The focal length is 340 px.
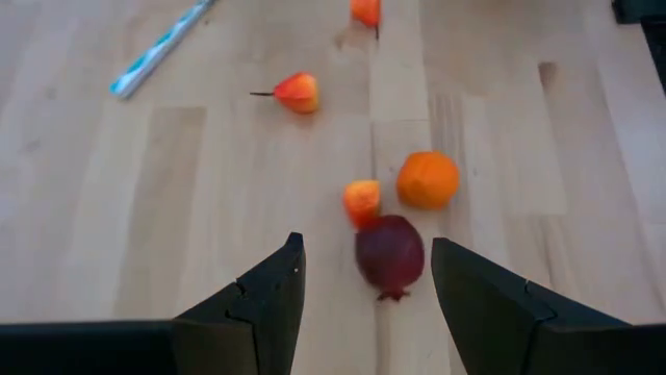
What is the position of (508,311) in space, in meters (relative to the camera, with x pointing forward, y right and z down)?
(0.066, 0.034, 0.024)

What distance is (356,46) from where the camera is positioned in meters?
0.296

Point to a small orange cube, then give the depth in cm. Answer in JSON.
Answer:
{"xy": [362, 198], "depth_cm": 22.5}

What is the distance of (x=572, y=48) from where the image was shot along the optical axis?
281mm

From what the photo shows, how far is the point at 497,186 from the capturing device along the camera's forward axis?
24.7 centimetres

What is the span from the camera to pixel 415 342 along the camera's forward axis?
8.58 inches

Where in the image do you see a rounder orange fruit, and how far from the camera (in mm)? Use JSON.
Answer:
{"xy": [427, 179], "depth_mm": 216}

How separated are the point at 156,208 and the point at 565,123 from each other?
325 millimetres

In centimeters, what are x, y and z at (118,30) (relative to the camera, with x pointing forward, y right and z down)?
(32.0, -20.9, -15.4)

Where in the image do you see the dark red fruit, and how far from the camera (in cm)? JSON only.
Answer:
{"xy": [390, 255], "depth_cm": 19.5}

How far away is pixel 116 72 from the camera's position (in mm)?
305

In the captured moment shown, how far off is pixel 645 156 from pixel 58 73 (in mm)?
497

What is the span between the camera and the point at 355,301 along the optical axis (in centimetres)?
22.8

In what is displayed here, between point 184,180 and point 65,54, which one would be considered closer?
point 184,180

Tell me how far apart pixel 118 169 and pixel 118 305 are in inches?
4.26

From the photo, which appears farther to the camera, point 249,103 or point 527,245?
point 249,103

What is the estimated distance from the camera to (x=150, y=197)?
0.865ft

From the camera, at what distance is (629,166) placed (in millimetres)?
245

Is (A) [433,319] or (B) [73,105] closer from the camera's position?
(A) [433,319]

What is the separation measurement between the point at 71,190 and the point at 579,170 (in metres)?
0.395
